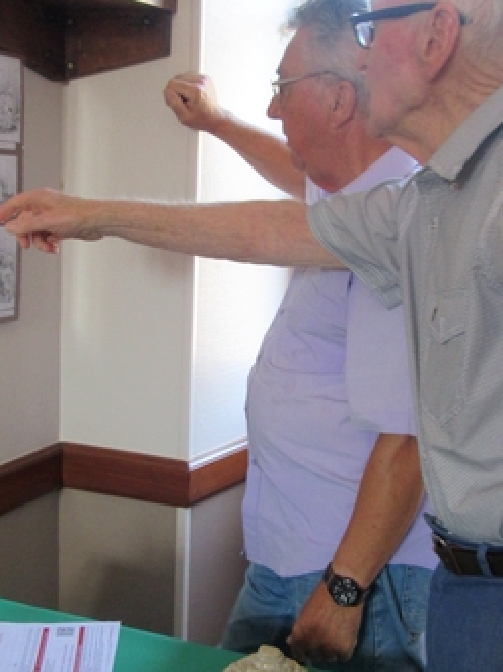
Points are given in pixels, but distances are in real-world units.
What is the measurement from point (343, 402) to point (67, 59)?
99 centimetres

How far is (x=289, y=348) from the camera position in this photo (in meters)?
1.63

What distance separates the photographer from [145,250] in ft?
6.75

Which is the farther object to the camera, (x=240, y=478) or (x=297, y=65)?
(x=240, y=478)

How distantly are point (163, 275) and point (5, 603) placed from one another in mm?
802

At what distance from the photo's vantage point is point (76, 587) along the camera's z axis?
220 centimetres

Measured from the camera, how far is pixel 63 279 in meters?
2.12

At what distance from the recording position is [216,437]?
2.19m

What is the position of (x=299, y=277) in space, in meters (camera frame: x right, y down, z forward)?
(0.08, -0.10, 1.64)

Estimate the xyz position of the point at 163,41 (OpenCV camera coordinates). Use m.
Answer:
(-0.18, -0.61, 1.99)

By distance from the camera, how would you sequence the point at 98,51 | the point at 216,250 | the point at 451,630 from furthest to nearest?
the point at 98,51 → the point at 216,250 → the point at 451,630

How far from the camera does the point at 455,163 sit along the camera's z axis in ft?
3.44

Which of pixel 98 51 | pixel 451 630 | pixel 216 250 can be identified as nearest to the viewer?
pixel 451 630

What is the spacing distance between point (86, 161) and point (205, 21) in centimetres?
39

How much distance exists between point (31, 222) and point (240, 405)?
956mm

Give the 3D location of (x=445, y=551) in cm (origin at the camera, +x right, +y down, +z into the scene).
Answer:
(23, 26, 112)

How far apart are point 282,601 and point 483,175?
888 millimetres

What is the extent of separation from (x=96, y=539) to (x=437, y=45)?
1469mm

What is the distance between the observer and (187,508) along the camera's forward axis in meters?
2.08

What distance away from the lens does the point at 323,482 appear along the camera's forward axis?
5.19 feet

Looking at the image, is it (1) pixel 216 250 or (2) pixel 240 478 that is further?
(2) pixel 240 478

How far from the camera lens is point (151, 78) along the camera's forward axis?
201 centimetres

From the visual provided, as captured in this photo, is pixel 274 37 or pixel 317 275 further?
pixel 274 37
